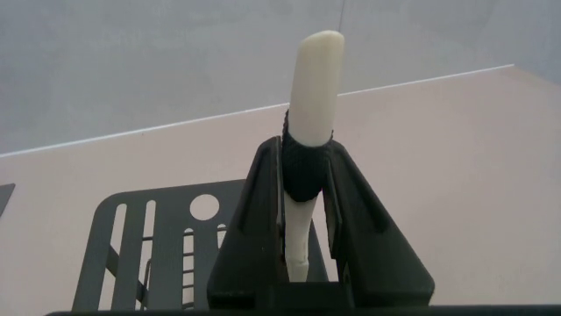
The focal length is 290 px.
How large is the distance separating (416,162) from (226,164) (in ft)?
1.063

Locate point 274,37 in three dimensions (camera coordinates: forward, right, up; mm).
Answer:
(508, -8, 226)

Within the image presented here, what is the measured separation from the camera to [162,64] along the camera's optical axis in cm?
46.6

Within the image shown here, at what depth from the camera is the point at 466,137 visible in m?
0.565

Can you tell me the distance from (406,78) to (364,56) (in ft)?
0.527

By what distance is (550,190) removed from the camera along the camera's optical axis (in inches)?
18.24

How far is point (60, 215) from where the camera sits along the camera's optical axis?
1.188 ft

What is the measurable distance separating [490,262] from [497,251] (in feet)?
0.081

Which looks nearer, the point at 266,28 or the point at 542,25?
the point at 266,28

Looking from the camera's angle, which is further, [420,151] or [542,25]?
[542,25]

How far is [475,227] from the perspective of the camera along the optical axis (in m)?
0.392

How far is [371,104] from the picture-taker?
626 millimetres

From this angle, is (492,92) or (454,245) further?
(492,92)

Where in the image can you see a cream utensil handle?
(316, 79)

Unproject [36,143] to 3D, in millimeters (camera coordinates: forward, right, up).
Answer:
(460, -397, 33)

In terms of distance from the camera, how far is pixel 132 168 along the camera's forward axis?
0.439 meters

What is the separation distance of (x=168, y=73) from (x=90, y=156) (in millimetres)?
184

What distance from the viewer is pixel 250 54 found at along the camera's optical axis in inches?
20.14
